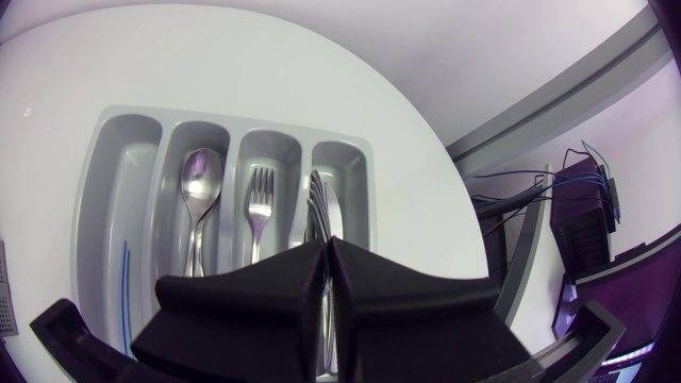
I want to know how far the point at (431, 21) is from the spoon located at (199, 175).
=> approx 457 mm
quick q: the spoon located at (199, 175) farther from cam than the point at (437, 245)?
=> No
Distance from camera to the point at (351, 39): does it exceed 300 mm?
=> Yes
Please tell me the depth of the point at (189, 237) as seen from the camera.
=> That's 201 mm.
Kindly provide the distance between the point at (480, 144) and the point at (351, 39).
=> Just about 312 mm.
